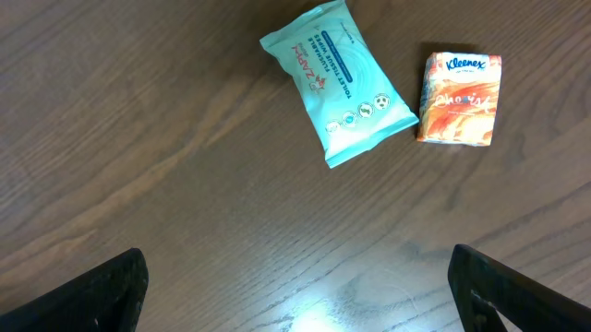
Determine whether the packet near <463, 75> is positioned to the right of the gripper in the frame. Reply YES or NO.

YES.

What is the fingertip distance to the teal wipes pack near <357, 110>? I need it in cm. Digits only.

18.4

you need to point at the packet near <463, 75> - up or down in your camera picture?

up

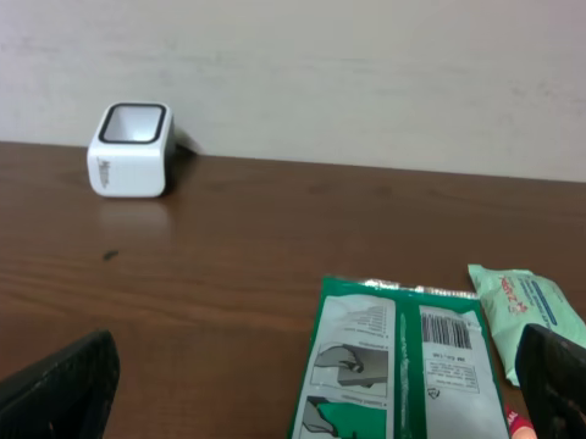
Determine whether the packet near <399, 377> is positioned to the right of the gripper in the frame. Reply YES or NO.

YES.

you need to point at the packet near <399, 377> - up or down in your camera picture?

down

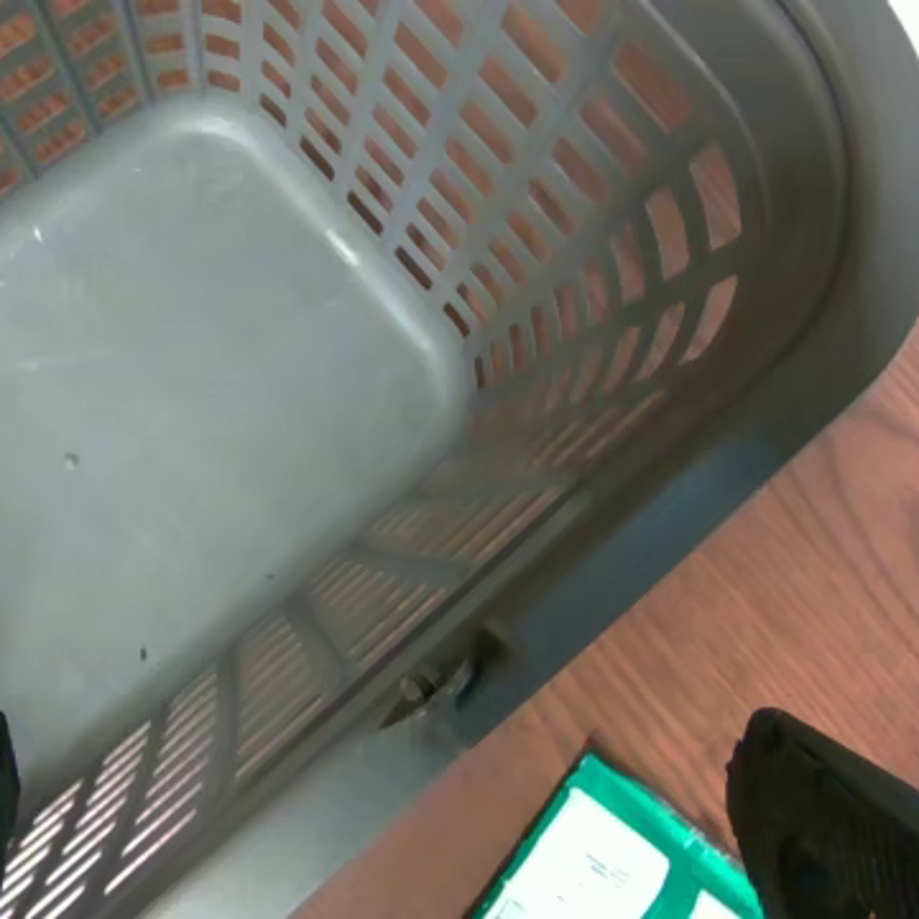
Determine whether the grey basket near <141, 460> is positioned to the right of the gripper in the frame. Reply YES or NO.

NO.

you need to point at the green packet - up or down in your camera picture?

down

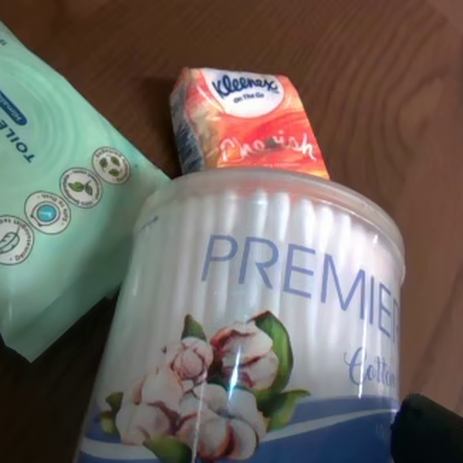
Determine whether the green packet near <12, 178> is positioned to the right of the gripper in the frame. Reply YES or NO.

NO.

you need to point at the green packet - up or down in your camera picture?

up

